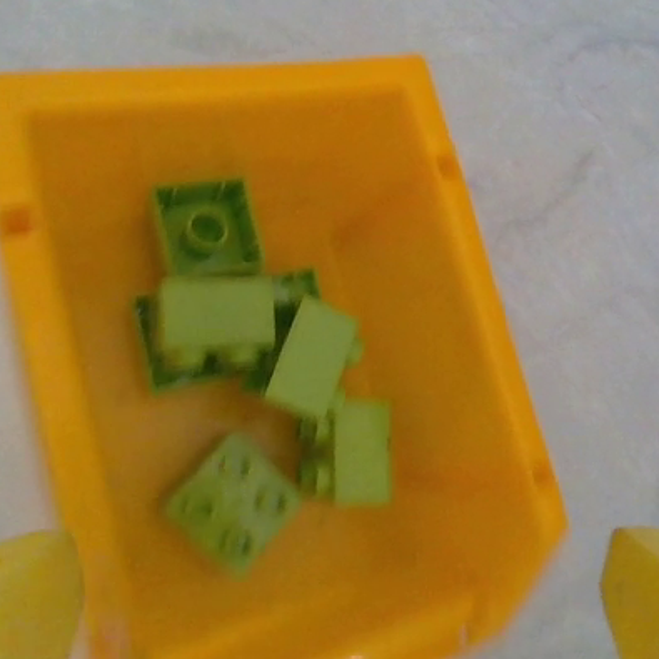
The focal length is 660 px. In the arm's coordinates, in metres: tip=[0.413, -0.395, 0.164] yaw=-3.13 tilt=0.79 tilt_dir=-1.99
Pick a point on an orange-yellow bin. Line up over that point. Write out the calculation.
Orange-yellow bin: at (487, 299)
Spot straight below the gripper: (191, 525)
Offset right in the picture ≈ 0.067 m
Offset up in the picture ≈ 0.060 m
Picture right, in the arm's axes = (cos(yaw), sin(yaw)) = (cos(-3.13), sin(-3.13)) = (-1.000, -0.012)
Picture up, in the arm's axes = (-sin(yaw), cos(yaw)) = (0.012, -1.000)
Move = offset right · picture right + offset up · picture up = 0.067 · (-1.000, -0.012) + 0.060 · (0.012, -1.000) = (-0.066, -0.061) m
New position = tip + move = (0.413, -0.395) + (-0.066, -0.061) = (0.347, -0.456) m
Distance to move = √((-0.066)² + (-0.061)²) = 0.090 m
Lined up before the move (within 0.02 m)? 0.090 ≥ 0.02, so no
